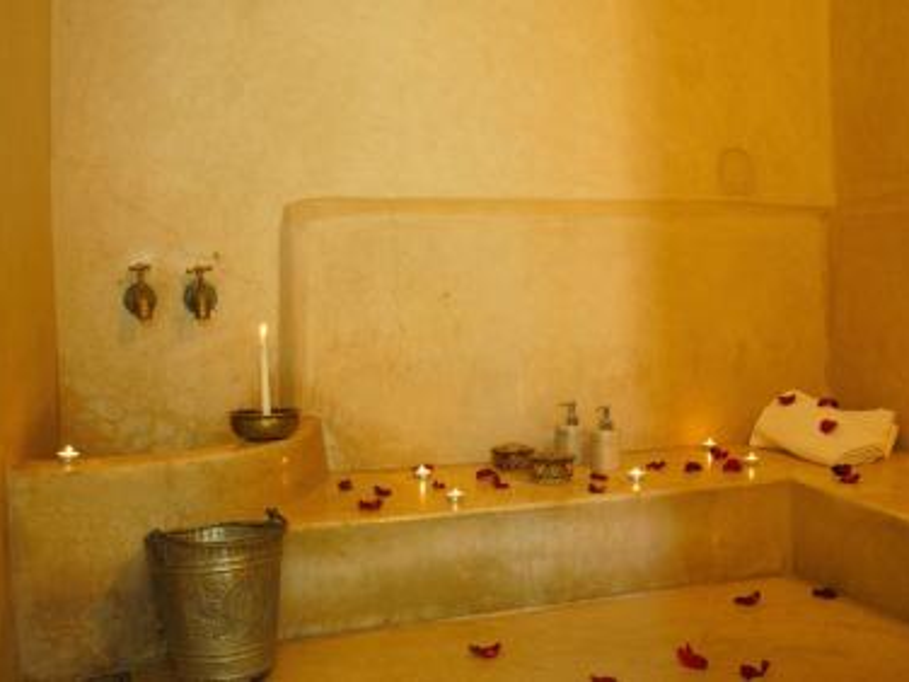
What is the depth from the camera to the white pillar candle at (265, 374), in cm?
293.7
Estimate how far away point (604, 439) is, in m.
3.412
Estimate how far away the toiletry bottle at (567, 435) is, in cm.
349.0
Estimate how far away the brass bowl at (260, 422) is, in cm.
295.1
